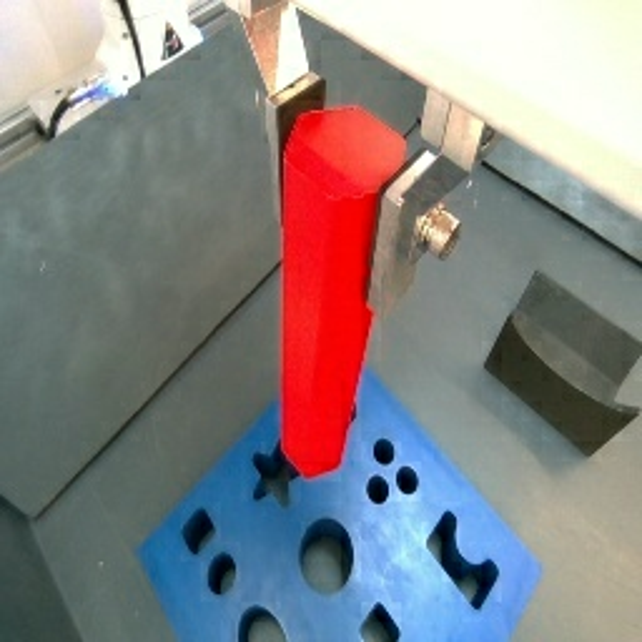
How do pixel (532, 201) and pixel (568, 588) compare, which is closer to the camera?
pixel (568, 588)

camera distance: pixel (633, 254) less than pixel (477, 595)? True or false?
False.

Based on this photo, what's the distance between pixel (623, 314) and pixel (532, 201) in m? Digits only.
0.161

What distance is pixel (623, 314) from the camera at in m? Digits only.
0.464

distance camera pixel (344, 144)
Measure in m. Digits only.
0.131

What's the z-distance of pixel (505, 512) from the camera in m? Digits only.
0.368

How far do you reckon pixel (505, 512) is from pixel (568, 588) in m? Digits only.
0.064

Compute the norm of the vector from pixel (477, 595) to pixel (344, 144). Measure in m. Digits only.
0.313

